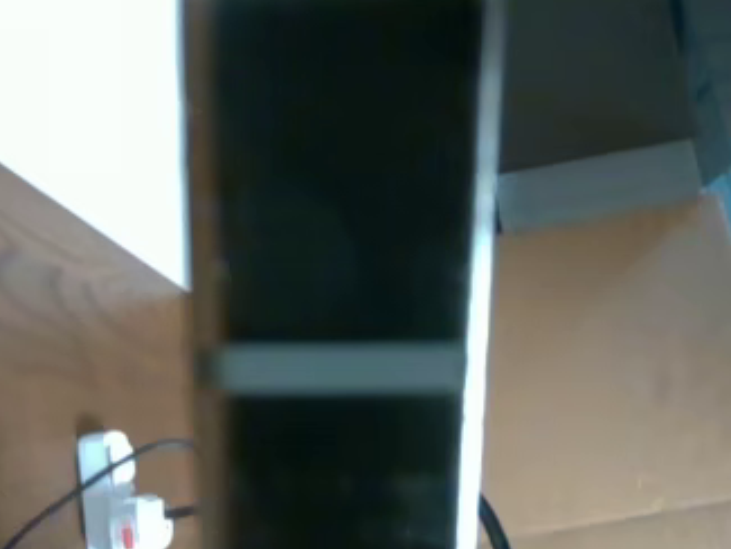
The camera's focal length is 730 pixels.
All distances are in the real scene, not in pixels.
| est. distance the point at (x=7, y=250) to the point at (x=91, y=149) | 10.1 centimeters |
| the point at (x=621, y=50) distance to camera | 105.7 centimeters |
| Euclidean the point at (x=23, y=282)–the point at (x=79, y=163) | 10.8 centimeters |
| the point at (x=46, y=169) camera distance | 59.6 centimeters |
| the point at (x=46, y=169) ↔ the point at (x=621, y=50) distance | 81.3 centimeters |
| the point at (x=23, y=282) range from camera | 56.3 centimeters |
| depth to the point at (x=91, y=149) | 57.3 centimeters |
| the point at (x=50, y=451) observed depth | 55.4 centimeters |
